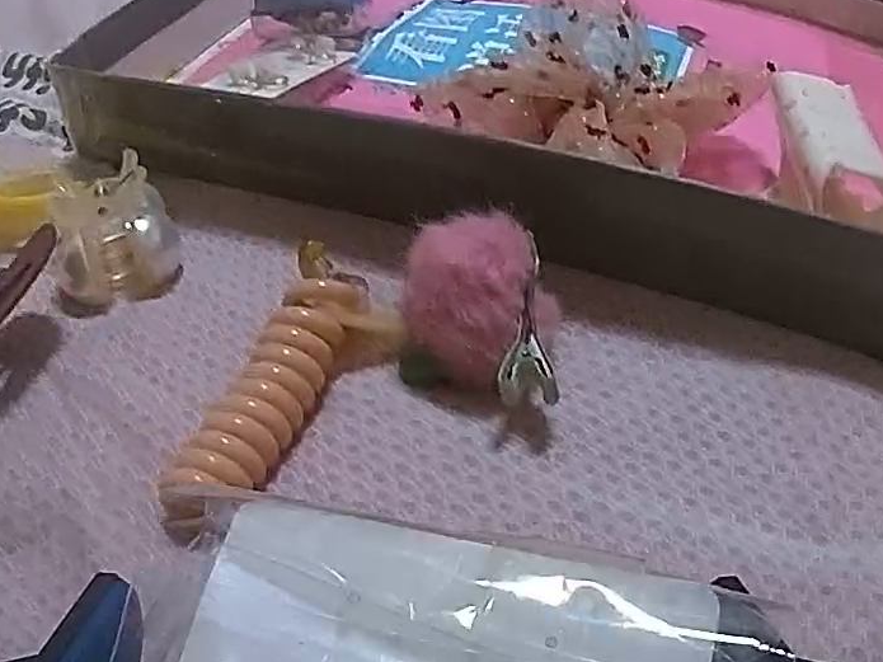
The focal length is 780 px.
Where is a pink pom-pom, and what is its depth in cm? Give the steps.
Pixel: (469, 266)
Opposite edges: (449, 374), (478, 214)
Size in pixels = sqrt((478 - 449)^2 + (374 - 214)^2) = 163 px
Physical size: about 3.8 cm
Distance = focal length * physical size / size in pixels = 780 * 3.8 / 163 = 18.2 cm
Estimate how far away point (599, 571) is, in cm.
10.2
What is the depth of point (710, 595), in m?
0.099
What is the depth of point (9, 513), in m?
0.162
